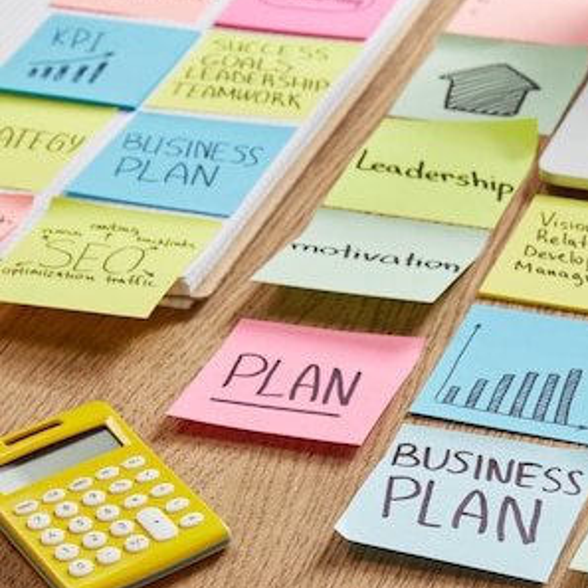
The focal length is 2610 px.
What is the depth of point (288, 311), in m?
1.052
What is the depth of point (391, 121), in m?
1.149
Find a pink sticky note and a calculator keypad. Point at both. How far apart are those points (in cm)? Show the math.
Pink sticky note: at (299, 381), depth ≈ 101.4 cm
Calculator keypad: at (107, 515), depth ≈ 95.4 cm
Difference in the image plane ≈ 8.5 cm
Depth difference = 101.4 - 95.4 = 6.0 cm
Total distance = sqrt(difference in the image plane^2 + depth difference^2) = sqrt(8.5^2 + 6.0^2) = 10.4 cm
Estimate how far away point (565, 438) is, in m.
0.981
